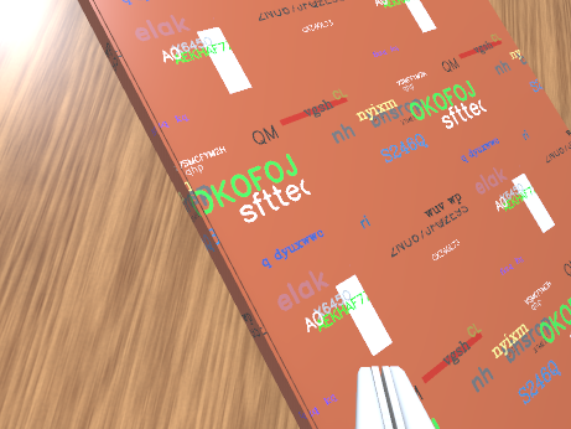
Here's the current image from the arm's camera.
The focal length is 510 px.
> If the end effector travels 3 cm straight along where it's pointed, does it stop short of the book? Return a boolean.
True
> Could you tell me how far to the left or right the book is from the fingers (cm)?
Right: 1.4 cm
> Compute the distance along the gripper's forward axis from the finger tips to pixel column 265, row 10. In cm, please.
Approximately 10.1 cm
